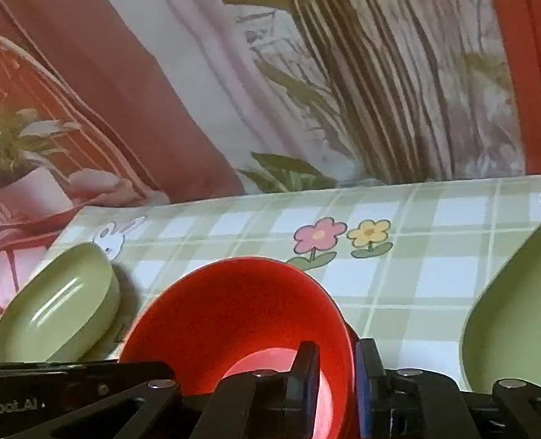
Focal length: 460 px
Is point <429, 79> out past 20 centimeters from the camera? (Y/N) Y
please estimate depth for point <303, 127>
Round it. Somewhere near 41 centimeters.
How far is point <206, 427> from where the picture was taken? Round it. About 7 centimeters.
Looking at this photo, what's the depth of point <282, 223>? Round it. The depth is 38 centimeters.
